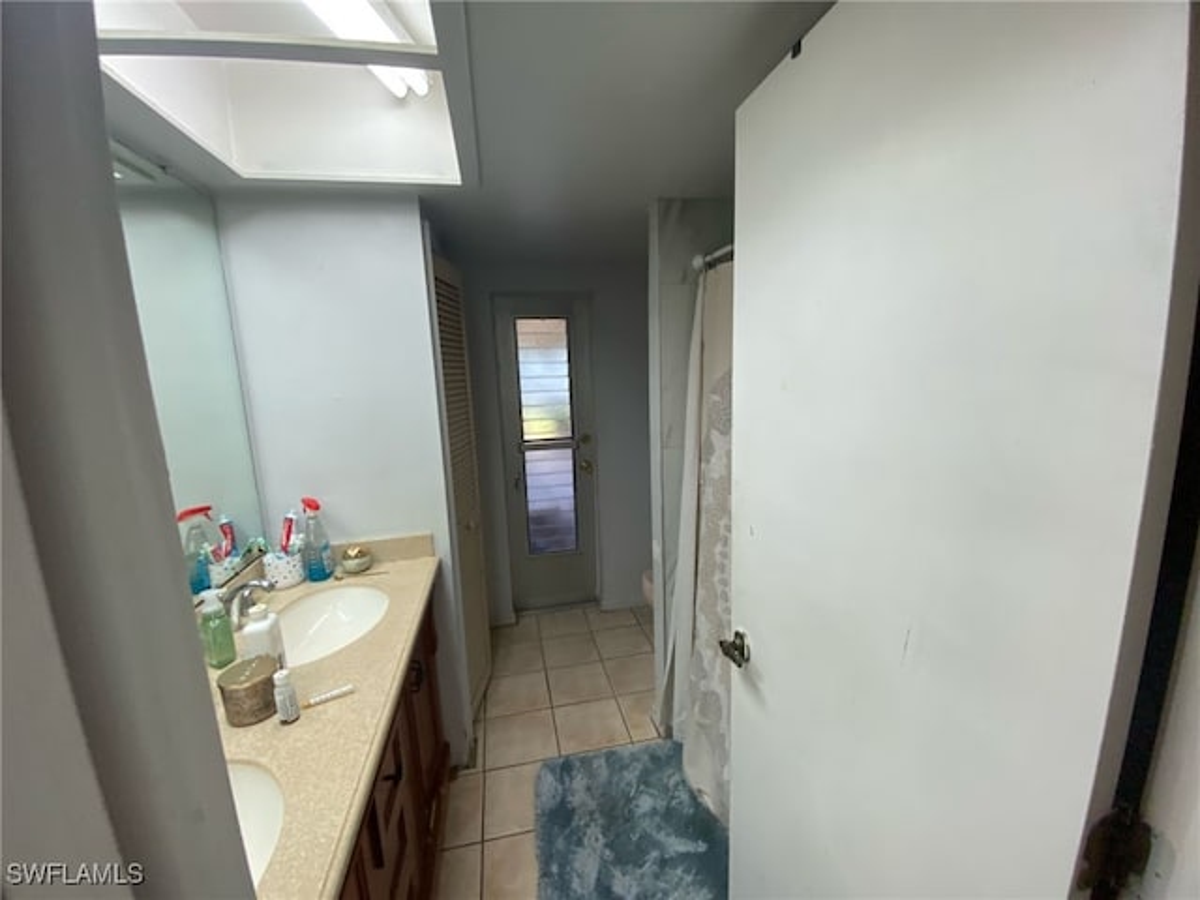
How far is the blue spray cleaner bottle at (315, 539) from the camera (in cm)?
160.8
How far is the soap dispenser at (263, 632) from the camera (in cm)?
105.1
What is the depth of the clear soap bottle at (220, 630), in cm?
109.9
